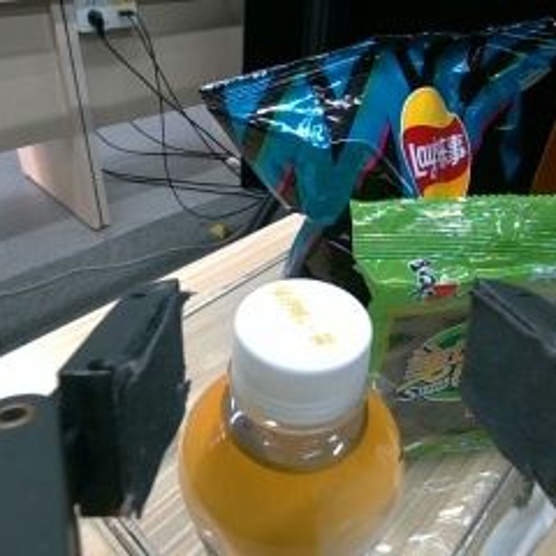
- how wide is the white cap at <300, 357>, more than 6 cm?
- No
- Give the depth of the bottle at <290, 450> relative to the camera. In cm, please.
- I'd say 11.0 cm.
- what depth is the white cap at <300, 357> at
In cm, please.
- 9.9 cm or so.
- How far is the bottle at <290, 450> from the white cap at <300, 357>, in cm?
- About 2.4 cm.
